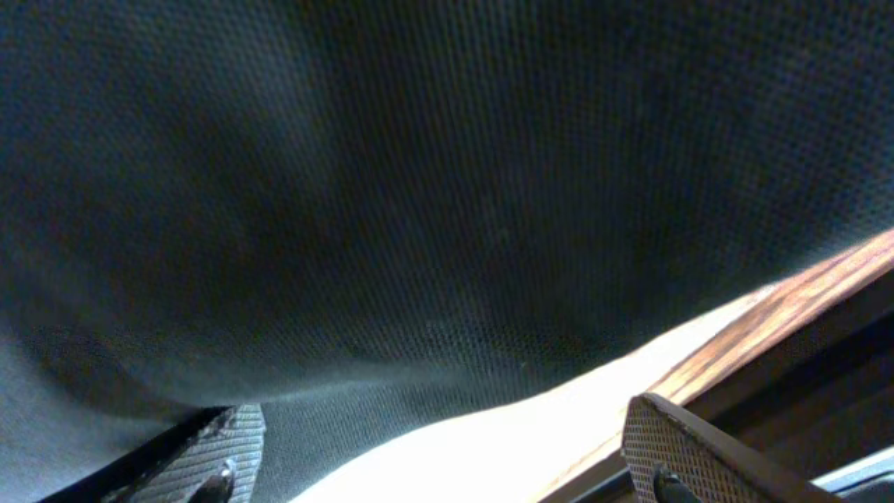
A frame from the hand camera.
How far to the left or right of where the gripper is pointing is the black knit fabric at <368, 208>? Answer: Left 0.4 in.
Camera distance of the black knit fabric at <368, 208>? Answer: 2.6 in.
